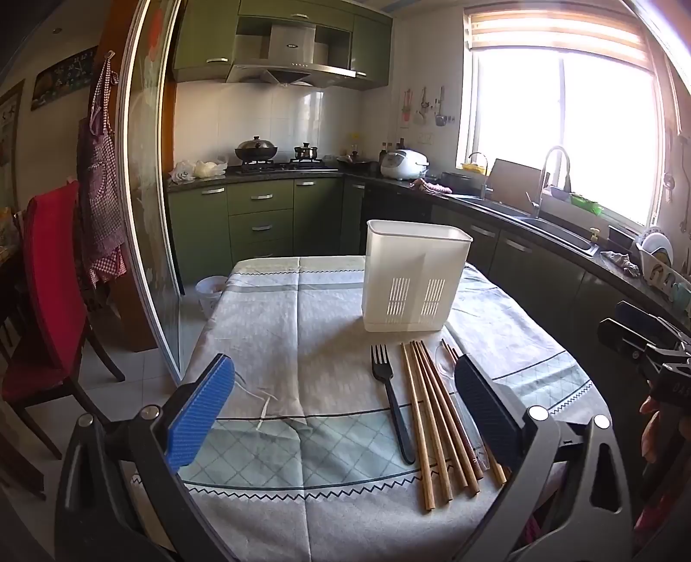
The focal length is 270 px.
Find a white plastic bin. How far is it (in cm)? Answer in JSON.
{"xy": [413, 262], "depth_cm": 33.9}
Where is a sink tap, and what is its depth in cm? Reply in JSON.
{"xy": [543, 172], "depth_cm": 97.9}
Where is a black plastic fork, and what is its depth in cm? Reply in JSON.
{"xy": [382, 371], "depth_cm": 32.1}
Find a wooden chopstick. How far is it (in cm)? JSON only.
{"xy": [423, 457], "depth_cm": 21.6}
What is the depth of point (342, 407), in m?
0.28
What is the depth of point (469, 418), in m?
0.26
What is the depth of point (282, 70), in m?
1.41
